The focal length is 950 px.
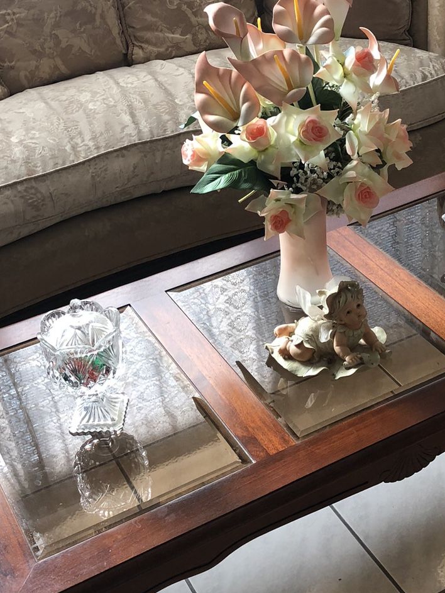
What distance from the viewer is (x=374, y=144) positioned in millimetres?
1425

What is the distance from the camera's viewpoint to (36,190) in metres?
2.05

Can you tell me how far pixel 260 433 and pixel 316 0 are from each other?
0.64m

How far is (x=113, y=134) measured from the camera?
7.05 ft

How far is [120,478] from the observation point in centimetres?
135

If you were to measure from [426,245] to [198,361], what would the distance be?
0.51 meters

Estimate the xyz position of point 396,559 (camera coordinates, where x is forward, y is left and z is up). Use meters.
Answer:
(1.67, -0.31, -0.47)

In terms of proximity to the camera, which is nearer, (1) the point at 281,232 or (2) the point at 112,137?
(1) the point at 281,232

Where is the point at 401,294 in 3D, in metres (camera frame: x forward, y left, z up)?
(1.62, -0.31, 0.00)

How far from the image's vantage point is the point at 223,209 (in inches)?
87.2

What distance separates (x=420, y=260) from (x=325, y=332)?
14.2 inches

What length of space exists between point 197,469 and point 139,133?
103cm

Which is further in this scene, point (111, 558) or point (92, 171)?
point (92, 171)

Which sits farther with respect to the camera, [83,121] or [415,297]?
[83,121]

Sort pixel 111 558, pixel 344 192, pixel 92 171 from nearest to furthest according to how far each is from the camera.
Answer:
1. pixel 111 558
2. pixel 344 192
3. pixel 92 171

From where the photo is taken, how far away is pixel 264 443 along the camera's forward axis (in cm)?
135

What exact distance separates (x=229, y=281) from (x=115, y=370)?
1.04 ft

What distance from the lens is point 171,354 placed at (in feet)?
5.06

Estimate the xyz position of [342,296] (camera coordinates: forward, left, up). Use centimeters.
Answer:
(139, -18, 0)

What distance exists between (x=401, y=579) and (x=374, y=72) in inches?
34.1

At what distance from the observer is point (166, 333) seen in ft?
5.22

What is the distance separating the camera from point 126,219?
2.15m

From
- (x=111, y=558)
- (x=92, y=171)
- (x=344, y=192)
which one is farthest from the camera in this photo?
(x=92, y=171)
